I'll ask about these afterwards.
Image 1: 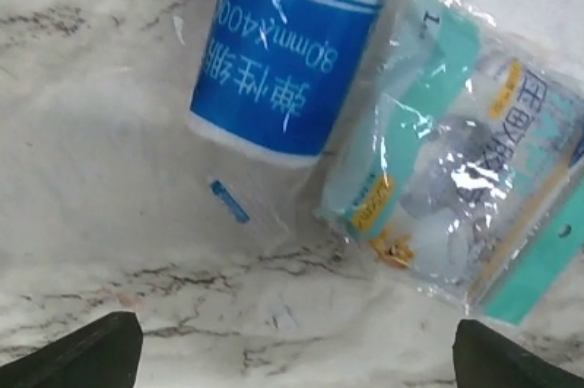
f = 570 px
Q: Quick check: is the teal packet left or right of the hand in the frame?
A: right
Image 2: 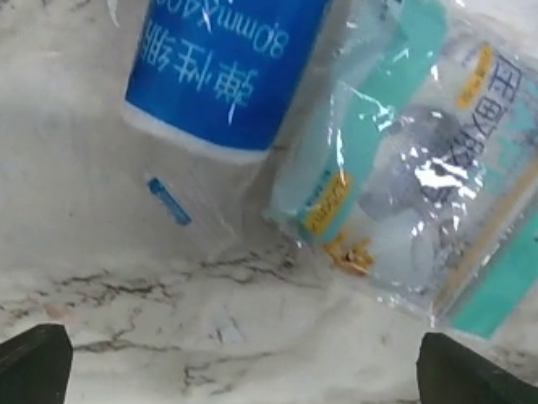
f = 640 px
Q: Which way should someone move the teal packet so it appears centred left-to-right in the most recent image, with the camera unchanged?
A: left
